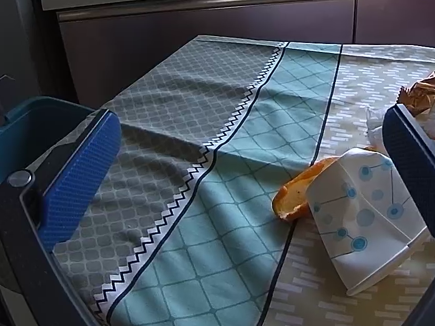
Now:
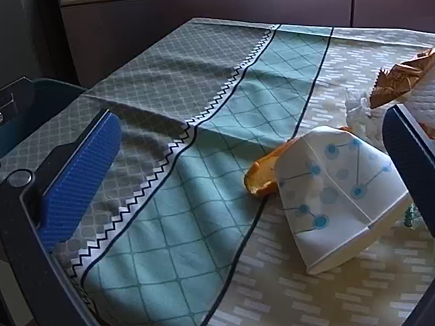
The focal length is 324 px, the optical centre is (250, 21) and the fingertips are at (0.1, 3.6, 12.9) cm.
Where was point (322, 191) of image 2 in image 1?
[358, 213]
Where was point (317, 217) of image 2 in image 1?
[355, 239]
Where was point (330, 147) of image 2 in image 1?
[364, 169]
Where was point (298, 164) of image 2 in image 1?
[334, 188]
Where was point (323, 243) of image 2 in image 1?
[363, 265]
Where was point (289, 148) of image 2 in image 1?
[323, 171]
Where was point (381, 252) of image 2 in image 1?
[414, 268]
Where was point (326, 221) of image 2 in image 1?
[365, 242]
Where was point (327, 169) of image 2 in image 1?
[362, 191]
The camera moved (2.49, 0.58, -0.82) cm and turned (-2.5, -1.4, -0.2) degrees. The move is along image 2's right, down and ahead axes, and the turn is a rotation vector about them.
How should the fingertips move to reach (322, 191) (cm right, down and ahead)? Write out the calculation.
Match in image 1: (358, 213)
Lens distortion: too large to triangulate
Depth by eye: about 17.0 cm
Right of the camera: about 4.3 cm
Down from the camera: about 10.1 cm
Offset = (right, down, depth) - fingertips = (4.3, 10.1, 17.0) - (0.1, 3.6, 12.9) = (4.2, 6.5, 4.1) cm
Would the fingertips close on that exact spot? no
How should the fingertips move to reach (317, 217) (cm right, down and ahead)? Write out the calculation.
Match in image 1: (355, 239)
Lens distortion: too large to triangulate
Depth by eye: about 16.0 cm
Right of the camera: about 3.9 cm
Down from the camera: about 11.3 cm
Offset = (right, down, depth) - fingertips = (3.9, 11.3, 16.0) - (0.1, 3.6, 12.9) = (3.8, 7.7, 3.1) cm
Would the fingertips close on that exact spot? no
